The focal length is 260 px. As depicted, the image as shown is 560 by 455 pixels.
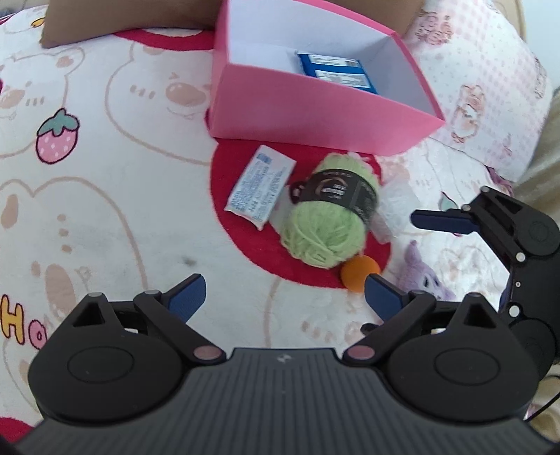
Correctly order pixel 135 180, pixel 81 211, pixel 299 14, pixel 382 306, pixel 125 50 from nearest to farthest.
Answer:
pixel 382 306 < pixel 81 211 < pixel 135 180 < pixel 125 50 < pixel 299 14

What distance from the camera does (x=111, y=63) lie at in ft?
0.804

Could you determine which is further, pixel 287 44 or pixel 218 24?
pixel 287 44

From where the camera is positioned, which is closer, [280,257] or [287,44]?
[280,257]

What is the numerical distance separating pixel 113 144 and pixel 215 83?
0.123 m

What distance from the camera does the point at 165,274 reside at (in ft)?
0.656

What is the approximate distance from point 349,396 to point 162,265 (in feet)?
0.638

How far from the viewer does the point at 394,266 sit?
0.297 m

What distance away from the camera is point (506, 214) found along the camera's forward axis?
14.0 centimetres

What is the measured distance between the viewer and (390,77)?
1.181 feet

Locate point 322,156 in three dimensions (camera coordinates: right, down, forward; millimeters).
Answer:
(49, -74, 314)

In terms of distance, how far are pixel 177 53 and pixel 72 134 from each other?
0.593 feet

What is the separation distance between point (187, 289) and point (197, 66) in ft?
0.984

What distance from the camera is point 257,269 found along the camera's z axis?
0.763ft

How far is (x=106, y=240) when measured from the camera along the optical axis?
0.619 feet

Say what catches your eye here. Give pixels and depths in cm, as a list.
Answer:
- blanket (116,217): 19.9 cm
- yarn ball (323,224): 21.0 cm
- orange ball (356,275): 24.7 cm
- pink box (308,112): 24.3 cm

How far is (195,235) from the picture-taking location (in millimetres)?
223

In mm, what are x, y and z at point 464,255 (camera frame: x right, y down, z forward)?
(304, 66, 356)
